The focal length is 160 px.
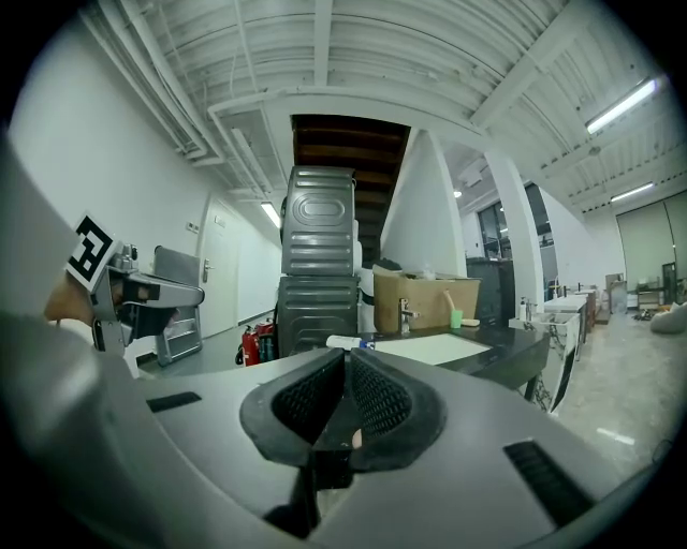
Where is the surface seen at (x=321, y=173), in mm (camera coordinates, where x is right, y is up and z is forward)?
(-179, 739, 1124)

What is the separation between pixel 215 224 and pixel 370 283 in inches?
99.18

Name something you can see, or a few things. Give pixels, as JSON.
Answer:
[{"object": "bottle", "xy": [346, 342]}]

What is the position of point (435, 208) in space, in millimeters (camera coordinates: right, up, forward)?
(848, 580, 1361)

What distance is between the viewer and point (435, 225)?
1381 millimetres

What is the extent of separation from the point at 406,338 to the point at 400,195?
1925mm

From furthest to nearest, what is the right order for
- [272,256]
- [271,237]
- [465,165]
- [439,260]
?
[272,256] > [271,237] > [465,165] > [439,260]

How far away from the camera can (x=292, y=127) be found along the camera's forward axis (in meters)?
1.316

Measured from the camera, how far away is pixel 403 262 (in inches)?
78.79

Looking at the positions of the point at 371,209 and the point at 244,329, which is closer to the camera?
the point at 371,209

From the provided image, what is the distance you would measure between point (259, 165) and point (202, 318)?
2.292m

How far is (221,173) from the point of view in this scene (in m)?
2.045

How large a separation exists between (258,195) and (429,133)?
2.780 m

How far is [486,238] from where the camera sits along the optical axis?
3.829 meters

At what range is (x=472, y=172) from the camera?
2209 mm

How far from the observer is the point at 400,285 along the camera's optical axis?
2.863ft

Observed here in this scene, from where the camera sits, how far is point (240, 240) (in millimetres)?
2983

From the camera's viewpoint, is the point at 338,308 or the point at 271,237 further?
the point at 271,237
